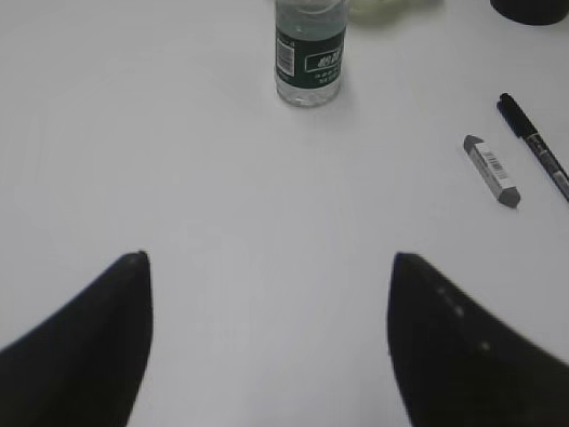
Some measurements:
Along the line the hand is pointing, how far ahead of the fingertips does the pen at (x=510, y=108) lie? 33.8 centimeters
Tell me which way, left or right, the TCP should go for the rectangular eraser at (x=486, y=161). Right
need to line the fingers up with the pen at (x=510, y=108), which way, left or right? Right
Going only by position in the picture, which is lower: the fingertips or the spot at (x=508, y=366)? The spot at (x=508, y=366)
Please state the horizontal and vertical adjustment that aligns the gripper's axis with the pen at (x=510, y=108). 21.0 centimeters right, 5.6 centimeters down
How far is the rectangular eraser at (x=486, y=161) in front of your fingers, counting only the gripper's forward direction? 28.2 centimeters
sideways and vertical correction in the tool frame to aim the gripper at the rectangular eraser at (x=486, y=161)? 17.2 centimeters right, 8.1 centimeters down
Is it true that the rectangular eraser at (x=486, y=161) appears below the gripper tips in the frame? No
